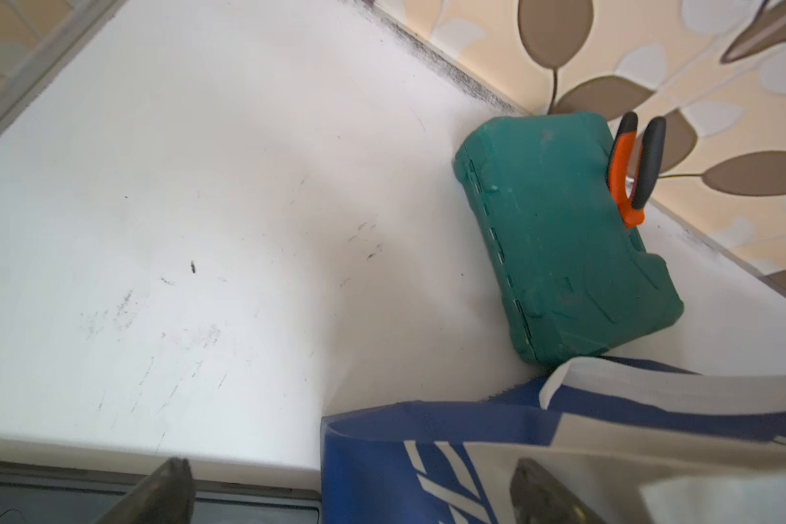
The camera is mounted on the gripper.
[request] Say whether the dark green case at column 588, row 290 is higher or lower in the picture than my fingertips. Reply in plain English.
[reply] The dark green case at column 588, row 290 is higher in the picture.
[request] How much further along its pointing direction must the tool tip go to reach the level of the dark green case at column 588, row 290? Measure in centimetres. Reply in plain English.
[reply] Looking down the gripper's axis, the fingertips are behind the dark green case at column 588, row 290 by 22.0 centimetres.
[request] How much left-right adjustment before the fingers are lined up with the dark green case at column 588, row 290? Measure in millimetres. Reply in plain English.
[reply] Seen from the wrist camera, the dark green case at column 588, row 290 is offset from the fingertips by 230 millimetres to the right.
